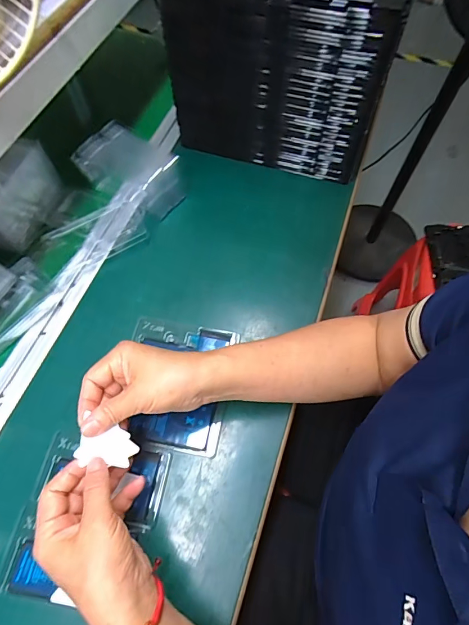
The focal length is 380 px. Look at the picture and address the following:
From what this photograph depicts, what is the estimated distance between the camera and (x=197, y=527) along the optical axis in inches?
14.67

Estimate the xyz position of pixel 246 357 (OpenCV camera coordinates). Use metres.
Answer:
(0.012, 0.044, 0.364)

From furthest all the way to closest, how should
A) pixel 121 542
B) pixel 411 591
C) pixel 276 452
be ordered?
pixel 276 452 → pixel 121 542 → pixel 411 591

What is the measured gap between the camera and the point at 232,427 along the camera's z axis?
41.6cm

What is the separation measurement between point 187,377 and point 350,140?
399 mm

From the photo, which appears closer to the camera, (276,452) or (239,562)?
(239,562)

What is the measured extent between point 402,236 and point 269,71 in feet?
3.532

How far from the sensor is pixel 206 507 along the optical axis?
381 millimetres

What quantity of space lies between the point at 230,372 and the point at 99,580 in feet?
0.590

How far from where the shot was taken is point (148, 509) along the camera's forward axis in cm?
37.6

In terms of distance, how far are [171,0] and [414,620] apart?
58.0cm

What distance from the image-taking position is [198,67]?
47.9 centimetres

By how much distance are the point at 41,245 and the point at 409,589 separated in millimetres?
535

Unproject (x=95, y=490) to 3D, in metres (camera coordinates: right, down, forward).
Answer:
(-0.108, 0.139, 0.294)

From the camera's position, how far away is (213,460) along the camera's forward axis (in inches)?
15.77

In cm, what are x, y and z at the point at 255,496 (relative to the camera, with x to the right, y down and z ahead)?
(2.1, 19.0, 38.7)

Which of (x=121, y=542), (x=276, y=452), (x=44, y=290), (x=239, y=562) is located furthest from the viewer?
(x=44, y=290)

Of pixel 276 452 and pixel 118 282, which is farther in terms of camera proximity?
pixel 118 282

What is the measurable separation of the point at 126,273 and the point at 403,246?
3.821 feet

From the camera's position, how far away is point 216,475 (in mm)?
393

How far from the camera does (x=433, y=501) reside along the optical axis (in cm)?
23.0

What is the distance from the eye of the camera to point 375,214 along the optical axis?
1.377 metres
